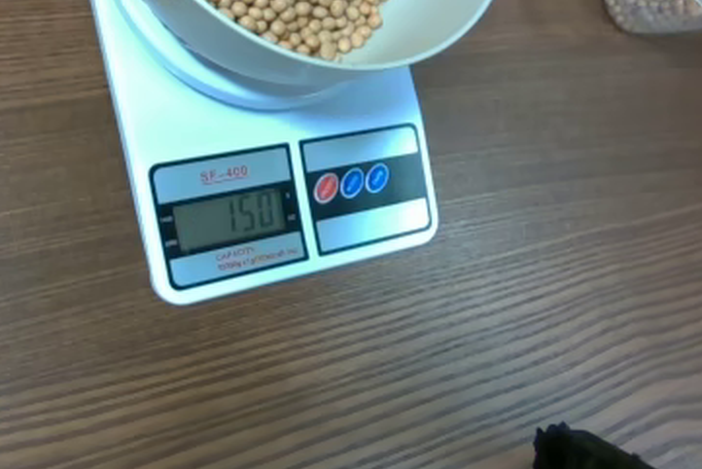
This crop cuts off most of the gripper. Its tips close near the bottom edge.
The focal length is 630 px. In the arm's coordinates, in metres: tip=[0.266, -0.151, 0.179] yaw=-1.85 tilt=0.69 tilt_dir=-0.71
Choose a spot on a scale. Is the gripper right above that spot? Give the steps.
Scale: pixel (282, 170)
Where the gripper would land: (111, 377)
Gap right in the picture ≈ 0.071 m
Gap up in the picture ≈ 0.094 m
Picture right, in the arm's axes = (cos(yaw), sin(yaw)) = (cos(-1.85), sin(-1.85)) = (-0.276, -0.961)
Picture up, in the arm's axes = (-sin(yaw), cos(yaw)) = (0.961, -0.276)
Move = gap right × picture right + gap up × picture up = 0.071 × (-0.276, -0.961) + 0.094 × (0.961, -0.276) = (0.071, -0.094) m
New position = tip + move = (0.266, -0.151) + (0.071, -0.094) = (0.337, -0.245) m
Distance to move = √(0.071² + (-0.094)²) = 0.118 m
Lined up (within 0.02 m)? 0.118 ≥ 0.02, so no
